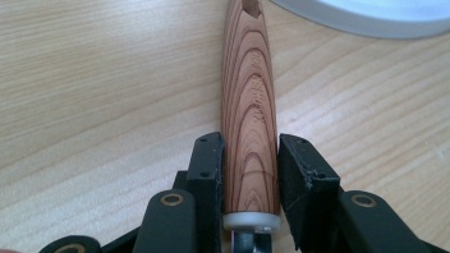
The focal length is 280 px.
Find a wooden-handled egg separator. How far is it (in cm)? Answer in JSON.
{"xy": [249, 127], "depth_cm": 9.2}
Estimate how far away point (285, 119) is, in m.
0.13
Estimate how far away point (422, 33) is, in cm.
15.8
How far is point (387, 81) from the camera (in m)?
0.14
